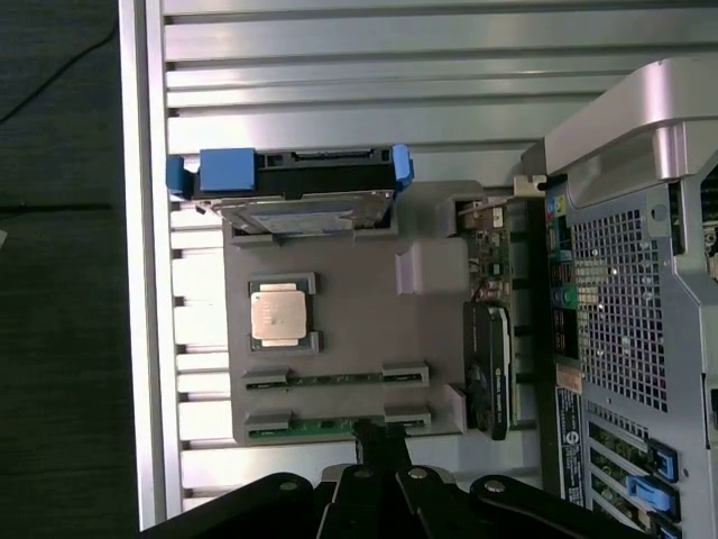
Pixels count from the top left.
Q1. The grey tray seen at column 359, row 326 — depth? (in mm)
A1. 363 millimeters

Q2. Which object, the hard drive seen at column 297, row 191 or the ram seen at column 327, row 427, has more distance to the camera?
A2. the ram

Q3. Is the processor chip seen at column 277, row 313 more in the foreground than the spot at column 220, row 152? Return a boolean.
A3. false

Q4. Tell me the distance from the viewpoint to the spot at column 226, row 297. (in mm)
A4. 363 millimeters

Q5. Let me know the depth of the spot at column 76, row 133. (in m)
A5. 1.247 meters

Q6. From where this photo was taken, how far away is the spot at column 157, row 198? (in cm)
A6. 37.1 centimeters

